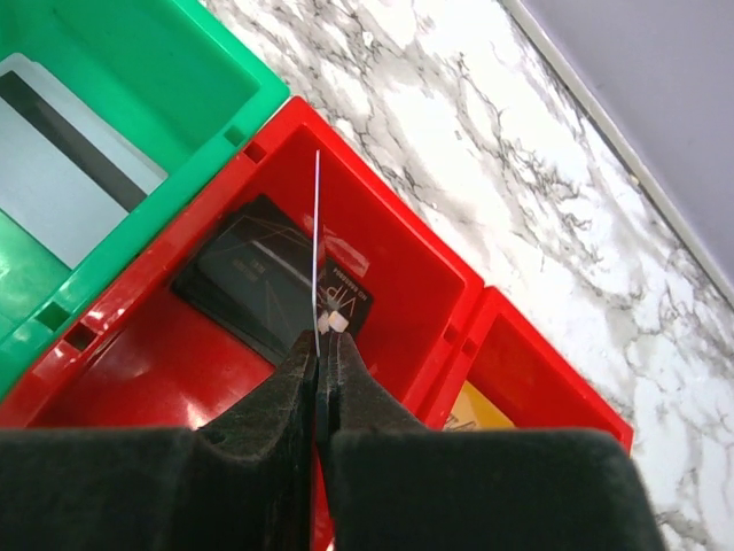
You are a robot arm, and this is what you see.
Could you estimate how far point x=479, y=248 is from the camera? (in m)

Roughly 0.345 m.

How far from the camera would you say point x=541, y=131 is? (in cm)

40.7 cm from the camera.

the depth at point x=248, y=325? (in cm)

I'd estimate 24.2 cm.

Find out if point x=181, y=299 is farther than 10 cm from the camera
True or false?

True

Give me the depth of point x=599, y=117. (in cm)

It's 45.3 cm away.

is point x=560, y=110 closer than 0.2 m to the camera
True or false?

False

